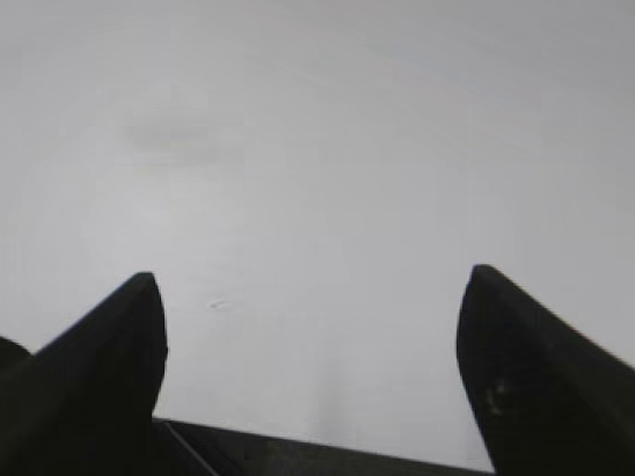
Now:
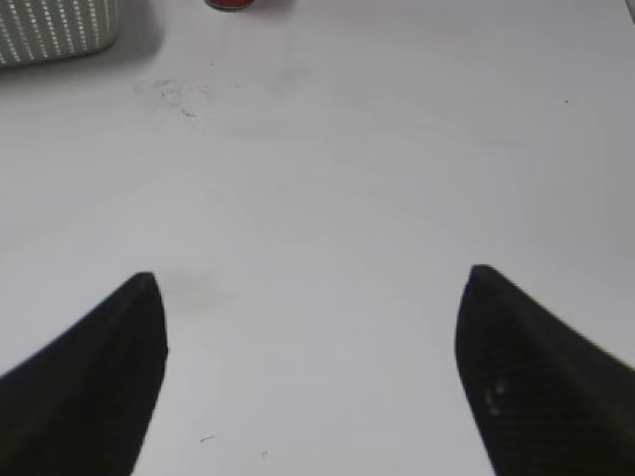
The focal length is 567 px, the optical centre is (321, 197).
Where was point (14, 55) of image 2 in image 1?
out of view
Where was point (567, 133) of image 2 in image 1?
out of view
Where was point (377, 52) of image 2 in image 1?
out of view
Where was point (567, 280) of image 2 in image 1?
[632, 138]
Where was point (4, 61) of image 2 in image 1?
out of view
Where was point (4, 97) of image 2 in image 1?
out of view
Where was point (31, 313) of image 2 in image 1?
[14, 171]
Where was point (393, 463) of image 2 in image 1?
[414, 341]
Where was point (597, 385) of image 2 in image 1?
on the gripper
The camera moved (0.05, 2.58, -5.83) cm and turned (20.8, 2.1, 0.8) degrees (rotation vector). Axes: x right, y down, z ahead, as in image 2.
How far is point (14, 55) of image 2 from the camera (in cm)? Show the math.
In image 1: out of view, so can't triangulate
Estimated depth ≈ 45.1 cm
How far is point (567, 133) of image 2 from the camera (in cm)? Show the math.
In image 1: out of view, so can't triangulate
Estimated depth ≈ 45.8 cm
